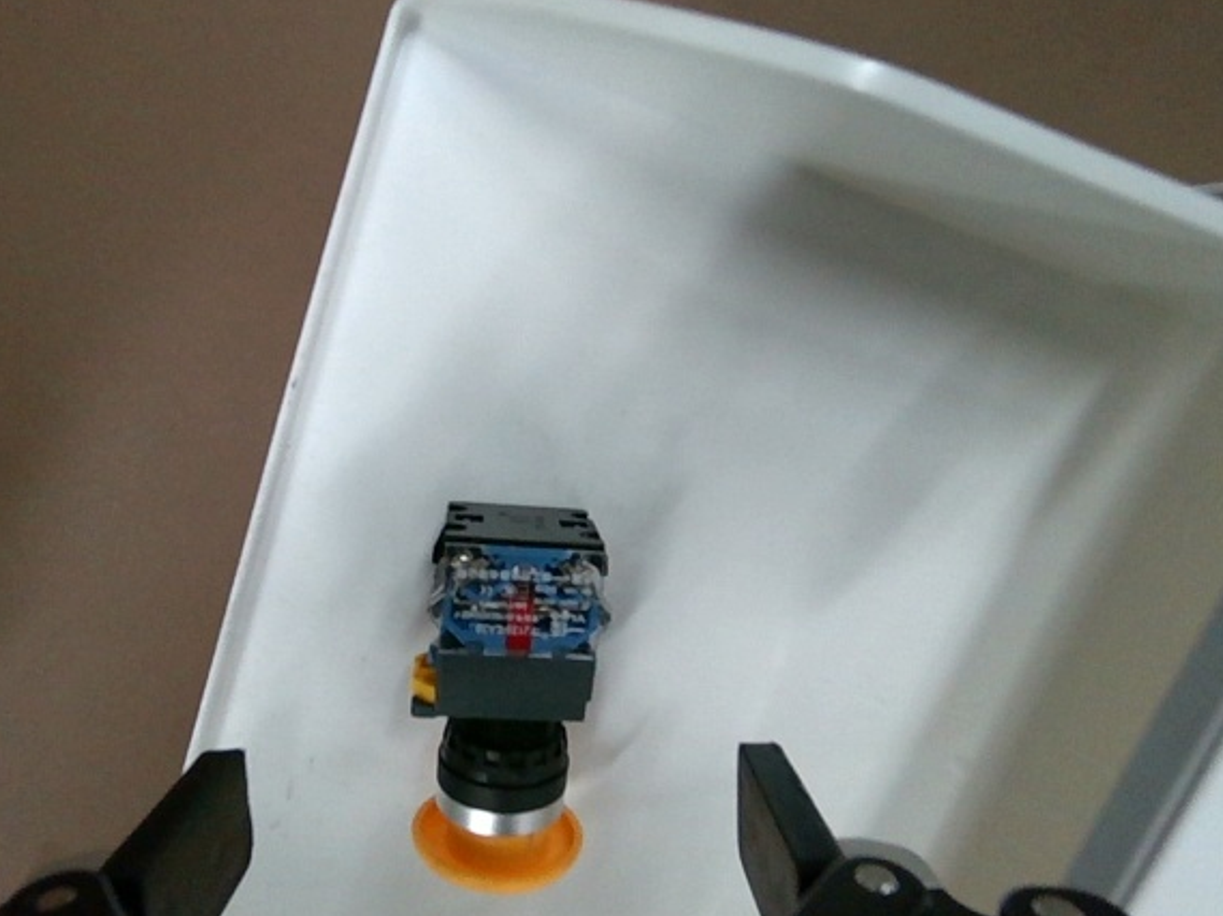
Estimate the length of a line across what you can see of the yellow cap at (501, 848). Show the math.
Physical span ≈ 3.9 cm
Endpoints: (416, 842), (577, 854)
Span in pixels = sqrt((577 - 416)^2 + (854 - 842)^2) = 161 px
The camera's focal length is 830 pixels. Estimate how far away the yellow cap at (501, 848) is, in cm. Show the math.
Depth = focal length * physical span / span in pixels = 830 * 3.9 / 161 = 20.1 cm
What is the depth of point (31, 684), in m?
0.429
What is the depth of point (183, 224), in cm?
37.8
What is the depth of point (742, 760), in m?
0.142
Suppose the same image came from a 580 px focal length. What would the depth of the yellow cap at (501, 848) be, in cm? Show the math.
Depth = focal length * physical span / span in pixels = 580 * 3.9 / 161 = 14.0 cm
